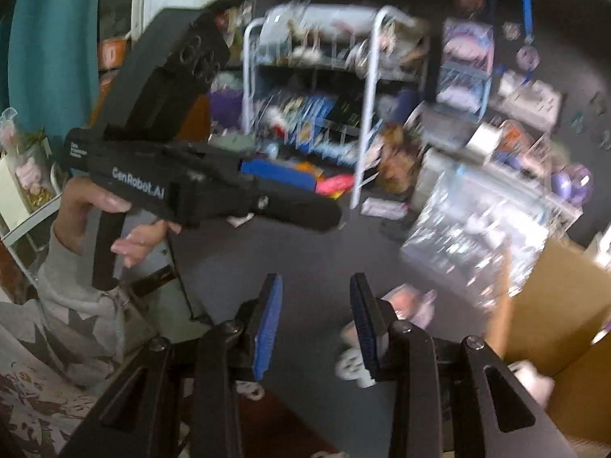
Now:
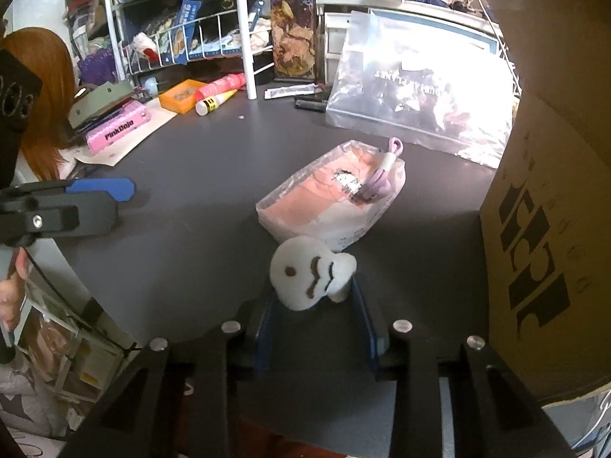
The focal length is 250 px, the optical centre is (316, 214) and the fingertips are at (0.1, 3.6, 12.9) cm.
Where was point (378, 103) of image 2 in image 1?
[438, 254]
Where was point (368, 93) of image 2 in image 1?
[434, 243]
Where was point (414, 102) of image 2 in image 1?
[462, 258]
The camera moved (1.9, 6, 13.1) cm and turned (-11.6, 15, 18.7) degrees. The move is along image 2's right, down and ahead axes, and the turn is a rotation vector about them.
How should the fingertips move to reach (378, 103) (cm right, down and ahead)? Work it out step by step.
In image 1: (438, 254)
Lens distortion: too large to triangulate
Depth ≈ 24.6 cm
Right of the camera ≈ 6.8 cm
Down from the camera ≈ -12.1 cm
From the fingertips = (right, down, depth) - fingertips = (6.8, -12.1, 24.6) - (0.1, 3.6, 12.9) = (6.7, -15.7, 11.7) cm
Between the fingers? no
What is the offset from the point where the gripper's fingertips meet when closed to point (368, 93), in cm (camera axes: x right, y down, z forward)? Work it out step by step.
In image 1: (434, 243)
Lens distortion: too large to triangulate
Depth ≈ 24.8 cm
Right of the camera ≈ 5.7 cm
Down from the camera ≈ -13.4 cm
From the fingertips = (right, down, depth) - fingertips = (5.7, -13.4, 24.8) - (0.1, 3.6, 12.9) = (5.6, -17.0, 11.9) cm
Between the fingers? no
